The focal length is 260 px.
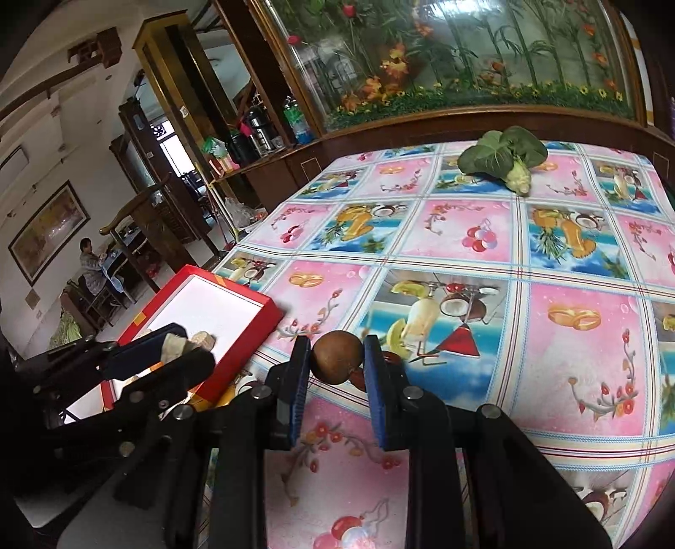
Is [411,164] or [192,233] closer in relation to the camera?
[411,164]

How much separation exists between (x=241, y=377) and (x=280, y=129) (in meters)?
1.602

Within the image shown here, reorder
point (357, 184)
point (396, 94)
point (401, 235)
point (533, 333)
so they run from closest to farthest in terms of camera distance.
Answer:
point (533, 333)
point (401, 235)
point (357, 184)
point (396, 94)

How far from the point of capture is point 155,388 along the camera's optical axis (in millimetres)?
87

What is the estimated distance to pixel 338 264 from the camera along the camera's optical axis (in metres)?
0.315

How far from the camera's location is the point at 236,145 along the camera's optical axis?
1.507 metres

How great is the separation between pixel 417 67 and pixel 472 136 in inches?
16.63

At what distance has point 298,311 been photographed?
0.918ft

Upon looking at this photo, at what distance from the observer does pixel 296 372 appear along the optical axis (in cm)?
9.2

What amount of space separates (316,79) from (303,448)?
5.257ft

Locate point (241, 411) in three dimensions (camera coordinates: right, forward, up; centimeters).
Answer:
(-2.9, 6.9, -4.1)

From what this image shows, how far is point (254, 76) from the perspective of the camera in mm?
1186

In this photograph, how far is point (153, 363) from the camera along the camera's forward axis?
11.9 centimetres

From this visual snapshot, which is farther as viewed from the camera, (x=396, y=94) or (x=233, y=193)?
(x=233, y=193)

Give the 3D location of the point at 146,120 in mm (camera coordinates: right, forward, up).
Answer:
(-2658, 2416, 2226)

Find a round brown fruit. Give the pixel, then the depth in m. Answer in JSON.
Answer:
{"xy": [336, 357], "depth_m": 0.110}

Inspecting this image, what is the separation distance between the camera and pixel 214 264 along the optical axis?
1214 mm

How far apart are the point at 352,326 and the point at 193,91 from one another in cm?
235.1
